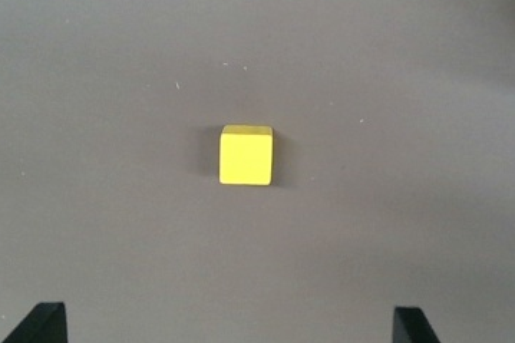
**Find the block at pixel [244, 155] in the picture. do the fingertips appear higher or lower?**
Lower.

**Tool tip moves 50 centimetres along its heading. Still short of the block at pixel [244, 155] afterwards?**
No.

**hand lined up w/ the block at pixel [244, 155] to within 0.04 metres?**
Yes.

